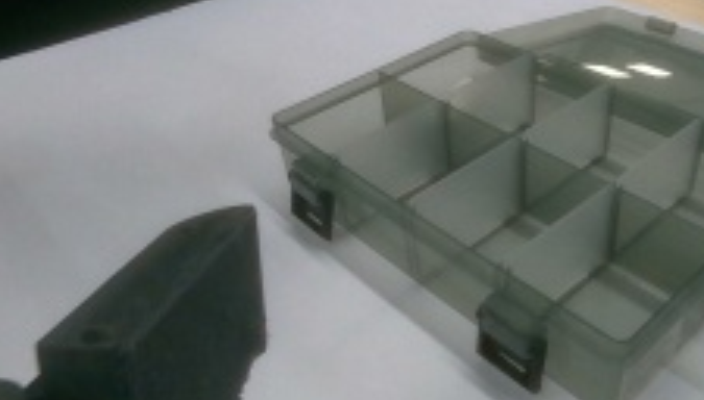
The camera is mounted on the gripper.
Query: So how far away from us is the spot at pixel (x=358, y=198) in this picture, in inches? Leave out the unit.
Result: 10.9
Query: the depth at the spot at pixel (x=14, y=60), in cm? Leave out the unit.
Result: 50.2
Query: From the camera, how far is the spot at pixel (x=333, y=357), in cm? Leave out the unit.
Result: 25.3
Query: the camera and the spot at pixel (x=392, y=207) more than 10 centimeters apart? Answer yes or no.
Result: Yes.
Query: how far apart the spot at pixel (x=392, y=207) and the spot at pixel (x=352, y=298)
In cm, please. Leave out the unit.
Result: 4.4
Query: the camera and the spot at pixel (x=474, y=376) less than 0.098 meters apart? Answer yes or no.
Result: No.
